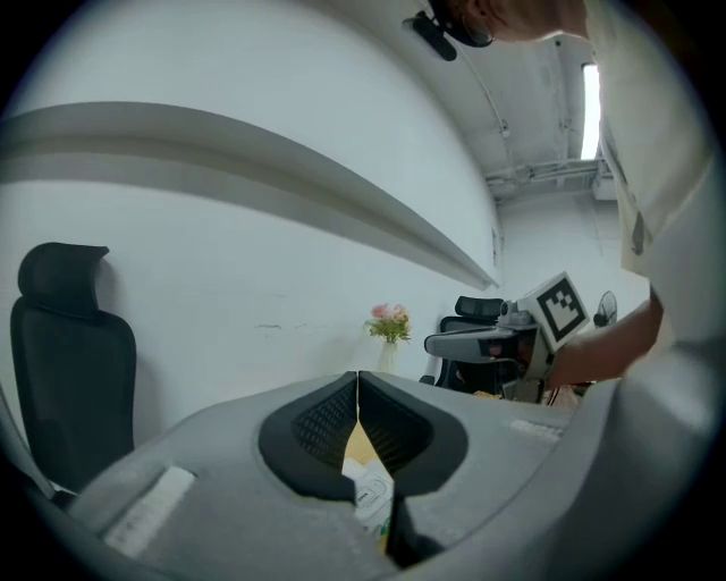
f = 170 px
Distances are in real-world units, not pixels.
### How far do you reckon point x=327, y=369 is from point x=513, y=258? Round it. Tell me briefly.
The distance separating point x=327, y=369 and point x=513, y=258 is roughly 136 in.

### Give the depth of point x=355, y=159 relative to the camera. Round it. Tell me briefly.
The distance from the camera to point x=355, y=159 is 19 in.

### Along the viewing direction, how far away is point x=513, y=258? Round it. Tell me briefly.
Point x=513, y=258 sits 96 in from the camera.

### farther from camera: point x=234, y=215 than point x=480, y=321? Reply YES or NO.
NO

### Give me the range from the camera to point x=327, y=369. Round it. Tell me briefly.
From the lens, point x=327, y=369 is about 25 in away.

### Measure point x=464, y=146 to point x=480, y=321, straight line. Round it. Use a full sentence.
Point x=480, y=321 lies at a distance from point x=464, y=146 of about 75 in.

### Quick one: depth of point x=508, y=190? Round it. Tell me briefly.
Measured from the camera, point x=508, y=190 is 87 in away.

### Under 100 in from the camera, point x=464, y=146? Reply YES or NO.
YES

